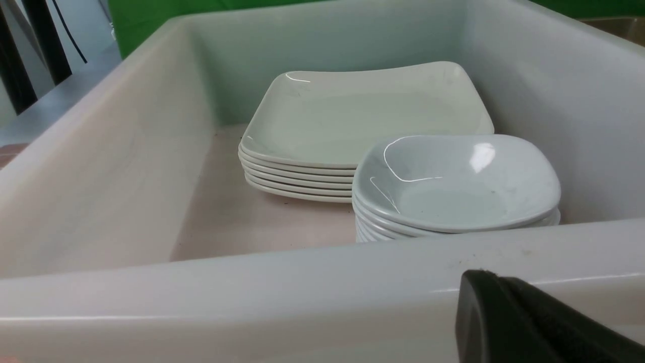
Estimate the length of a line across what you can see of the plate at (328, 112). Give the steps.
True size ≈ 24.1 cm
Edges: (249, 125), (485, 109)
Apparent size = √((485 − 249)² + (125 − 109)²) = 237 px
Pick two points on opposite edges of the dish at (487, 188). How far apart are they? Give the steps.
True size ≈ 12.6 cm
Edges: (352, 185), (559, 182)
Apparent size = √((559 − 352)² + (185 − 182)²) = 207 px
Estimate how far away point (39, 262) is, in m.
0.235
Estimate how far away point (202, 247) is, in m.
0.393
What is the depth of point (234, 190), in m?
0.468
